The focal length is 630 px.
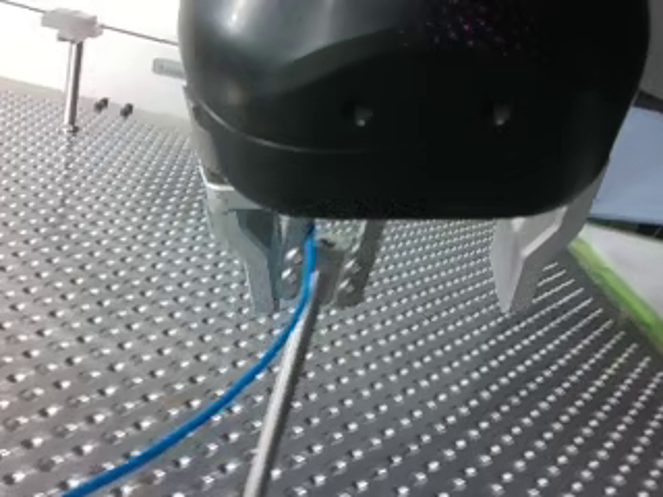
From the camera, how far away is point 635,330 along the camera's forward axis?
21.30 inches

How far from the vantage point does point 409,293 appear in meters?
0.492

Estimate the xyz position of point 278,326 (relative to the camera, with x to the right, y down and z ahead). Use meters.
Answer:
(-0.033, 0.049, 0.393)

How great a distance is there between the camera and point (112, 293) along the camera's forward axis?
38.0 cm

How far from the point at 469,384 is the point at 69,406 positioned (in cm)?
22.8

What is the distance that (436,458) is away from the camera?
12.33 inches

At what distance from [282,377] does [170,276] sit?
0.736ft

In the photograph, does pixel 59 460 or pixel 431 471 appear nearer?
pixel 59 460

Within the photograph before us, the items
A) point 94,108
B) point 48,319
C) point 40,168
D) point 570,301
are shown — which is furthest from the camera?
point 94,108

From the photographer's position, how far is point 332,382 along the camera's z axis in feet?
1.154

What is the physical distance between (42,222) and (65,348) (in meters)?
0.151

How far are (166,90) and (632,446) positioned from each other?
3.366 ft

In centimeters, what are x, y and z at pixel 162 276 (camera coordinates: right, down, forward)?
(-11.0, 1.8, 41.3)

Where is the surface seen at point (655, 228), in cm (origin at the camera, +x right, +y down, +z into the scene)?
(49.2, -3.0, 95.1)

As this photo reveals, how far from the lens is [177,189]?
57.0cm

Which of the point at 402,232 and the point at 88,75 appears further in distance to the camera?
the point at 88,75

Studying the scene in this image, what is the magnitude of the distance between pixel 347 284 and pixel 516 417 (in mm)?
215

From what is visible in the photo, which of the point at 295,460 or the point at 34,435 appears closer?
the point at 34,435

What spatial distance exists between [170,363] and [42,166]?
0.290m

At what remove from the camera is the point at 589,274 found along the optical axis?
655 millimetres

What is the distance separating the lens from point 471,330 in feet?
1.500

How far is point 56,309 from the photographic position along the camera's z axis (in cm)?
34.8

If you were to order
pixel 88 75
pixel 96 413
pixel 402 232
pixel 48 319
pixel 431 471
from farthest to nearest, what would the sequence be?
pixel 88 75, pixel 402 232, pixel 48 319, pixel 431 471, pixel 96 413
